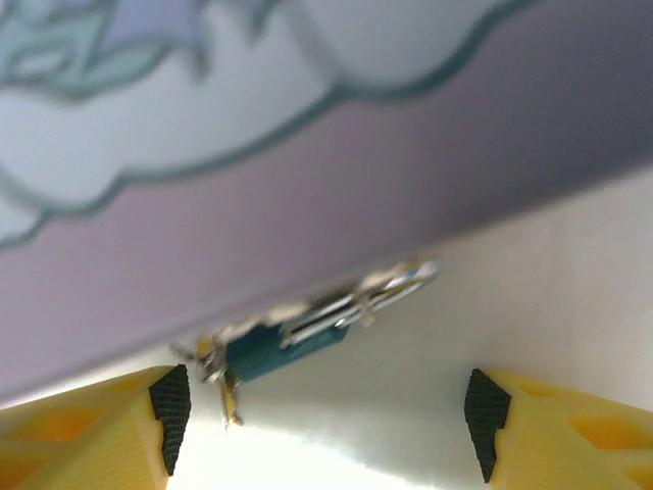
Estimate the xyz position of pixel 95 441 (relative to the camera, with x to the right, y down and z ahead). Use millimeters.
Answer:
(-35, 30, 61)

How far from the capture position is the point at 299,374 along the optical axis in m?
0.103

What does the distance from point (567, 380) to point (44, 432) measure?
10.6 centimetres

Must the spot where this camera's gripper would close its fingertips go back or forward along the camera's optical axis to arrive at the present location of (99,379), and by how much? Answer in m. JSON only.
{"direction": "forward", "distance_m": 0.020}

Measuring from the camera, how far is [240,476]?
0.107 m

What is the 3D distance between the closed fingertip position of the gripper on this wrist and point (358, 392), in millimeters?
10

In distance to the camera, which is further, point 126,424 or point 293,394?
point 293,394

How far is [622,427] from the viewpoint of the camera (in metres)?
0.067

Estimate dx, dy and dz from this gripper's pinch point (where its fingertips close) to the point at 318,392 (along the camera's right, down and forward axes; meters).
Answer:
(-0.003, 0.004, 0.008)

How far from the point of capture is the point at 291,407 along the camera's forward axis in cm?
10.3

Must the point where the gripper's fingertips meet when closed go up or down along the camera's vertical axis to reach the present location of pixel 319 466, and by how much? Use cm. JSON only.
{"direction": "down", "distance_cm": 2.3}

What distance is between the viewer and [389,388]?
0.322 feet

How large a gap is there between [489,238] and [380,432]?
0.177ft

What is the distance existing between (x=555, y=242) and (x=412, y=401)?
0.163 feet

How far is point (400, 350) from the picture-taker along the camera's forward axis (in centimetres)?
9.7

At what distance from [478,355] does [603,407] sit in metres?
0.026

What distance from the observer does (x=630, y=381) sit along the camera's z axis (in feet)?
0.287

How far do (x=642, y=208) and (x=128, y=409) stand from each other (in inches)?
4.37

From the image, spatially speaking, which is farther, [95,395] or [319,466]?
[319,466]

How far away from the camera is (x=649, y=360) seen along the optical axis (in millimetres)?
86

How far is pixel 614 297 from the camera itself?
87mm

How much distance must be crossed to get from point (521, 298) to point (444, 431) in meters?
0.037

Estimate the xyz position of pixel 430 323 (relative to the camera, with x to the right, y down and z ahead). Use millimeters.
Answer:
(25, 19, 96)

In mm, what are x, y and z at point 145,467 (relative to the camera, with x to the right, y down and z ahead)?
(-34, 42, 74)

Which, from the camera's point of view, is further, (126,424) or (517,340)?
(517,340)
